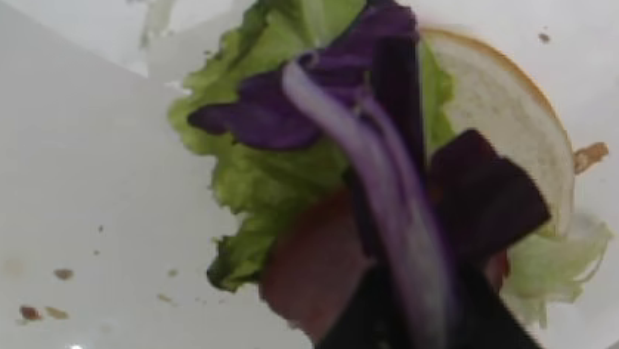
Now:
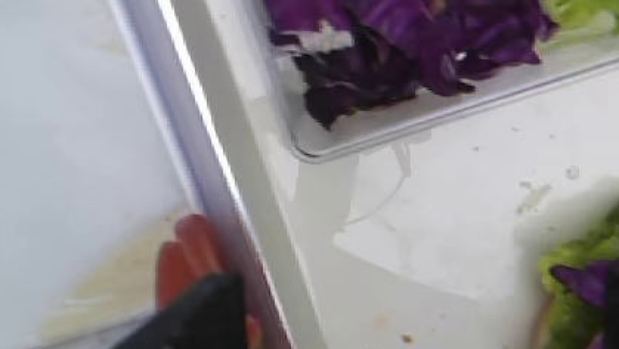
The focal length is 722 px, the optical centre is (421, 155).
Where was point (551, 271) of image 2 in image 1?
[192, 119]
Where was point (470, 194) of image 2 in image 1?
[52, 36]
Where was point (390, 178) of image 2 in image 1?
out of view
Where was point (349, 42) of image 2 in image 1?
out of view
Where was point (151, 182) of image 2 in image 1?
out of view
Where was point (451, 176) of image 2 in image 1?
[7, 18]
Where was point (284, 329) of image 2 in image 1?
out of view
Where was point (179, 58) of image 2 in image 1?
out of view
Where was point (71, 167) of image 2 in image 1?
out of view
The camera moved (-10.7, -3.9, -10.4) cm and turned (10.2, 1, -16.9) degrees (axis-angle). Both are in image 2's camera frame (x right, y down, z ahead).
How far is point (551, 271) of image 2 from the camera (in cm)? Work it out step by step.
Same point in image 1: (192, 119)
Lens distortion: small
With the camera's turn undone = (192, 119) rotated by (-10.2, -1, 16.9) degrees = (180, 179)
Parallax in x = 180 - 551 = -371 px
Pixels from centre = 180 - 421 = -241 px
Depth = (focal length · move right - pixels from centre · move ahead) / parallax = (722 · (-10.7) - (-241) · (-10.4)) / (-371) = (-7725.4 - 2506.4) / (-371) = -10231.8 / (-371) = 27.6 cm
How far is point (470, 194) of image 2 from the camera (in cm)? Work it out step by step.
Same point in image 1: (52, 36)
Lens distortion: small
With the camera's turn undone = (52, 36) rotated by (-10.2, -1, 16.9) degrees = (77, 62)
Parallax in x = 77 - 470 = -393 px
Pixels from centre = 77 - 421 = -344 px
Depth = (focal length · move right - pixels from centre · move ahead) / parallax = (722 · (-10.7) - (-344) · (-10.4)) / (-393) = (-7725.4 - 3577.6) / (-393) = -11303 / (-393) = 28.8 cm
